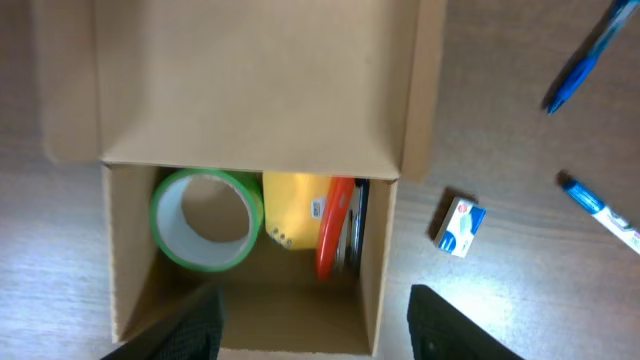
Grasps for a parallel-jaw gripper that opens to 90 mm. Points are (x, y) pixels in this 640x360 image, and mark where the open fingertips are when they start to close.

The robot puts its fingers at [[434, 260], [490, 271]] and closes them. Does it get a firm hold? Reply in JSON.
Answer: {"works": false, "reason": "misses"}

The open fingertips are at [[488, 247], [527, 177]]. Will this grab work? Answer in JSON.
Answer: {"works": false, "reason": "misses"}

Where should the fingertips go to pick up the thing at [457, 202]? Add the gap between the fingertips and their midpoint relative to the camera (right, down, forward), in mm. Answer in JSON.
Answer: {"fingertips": [[432, 215], [479, 233]], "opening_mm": 52, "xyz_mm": [137, 45, 319]}

